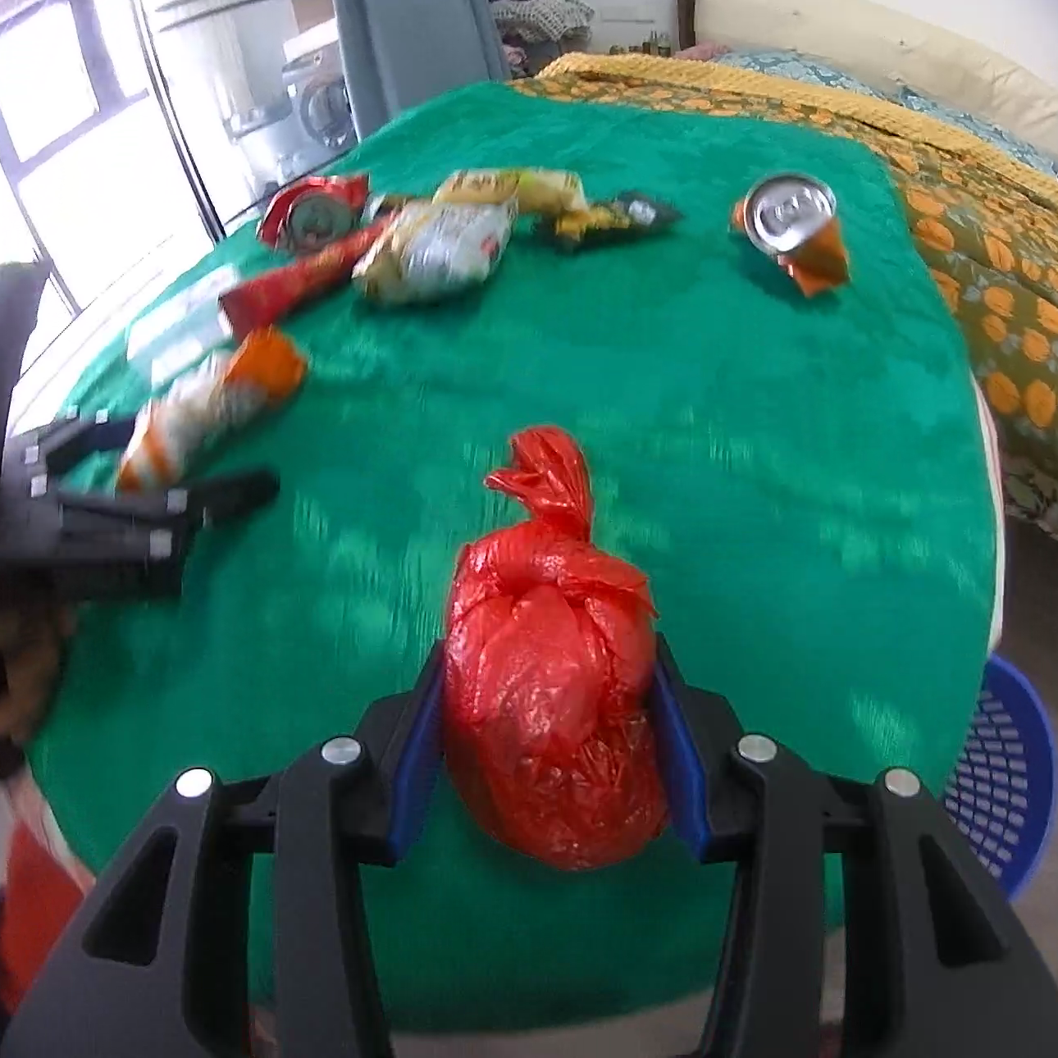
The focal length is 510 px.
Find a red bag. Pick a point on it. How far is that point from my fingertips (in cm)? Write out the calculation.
Where the fingertips would meet: at (546, 674), depth ≈ 12.9 cm
Red bag: at (553, 706), depth ≈ 8.7 cm
Ahead = object depth - fingertip depth = 8.7 - 12.9 = -4.2 cm
Right of the fingertips ≈ 0.1 cm
Down from the fingertips ≈ -0.6 cm
Total distance = √(ahead² + right² + down²) = √((-4.2)² + 0.1² + (-0.6)²) = 4.2 cm
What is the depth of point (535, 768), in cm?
8.5
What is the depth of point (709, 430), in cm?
16.8
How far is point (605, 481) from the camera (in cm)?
15.9
